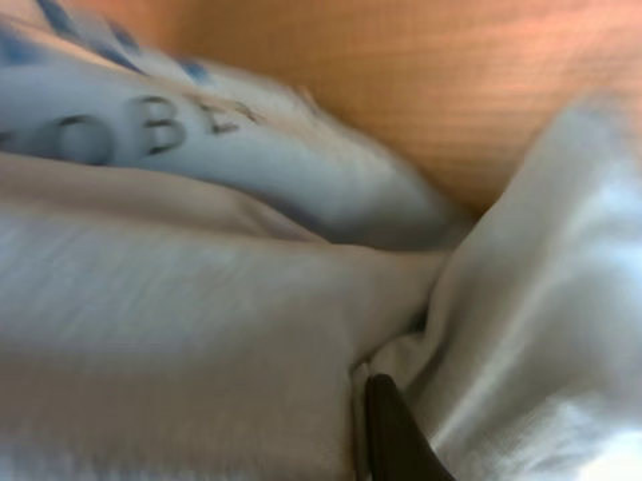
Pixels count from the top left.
depth of the point at (450,23)	19.5 cm
line length the point at (242,52) to the point at (450,23)	12.4 cm
estimated depth of the point at (629,150)	16.3 cm
deeper of the point at (392,110) and the point at (242,52)	The point at (242,52)
lens-to-point at (428,143) distance	21.0 cm
depth of the point at (428,44)	20.2 cm
3D dist the point at (428,44) to the point at (428,143)	4.6 cm
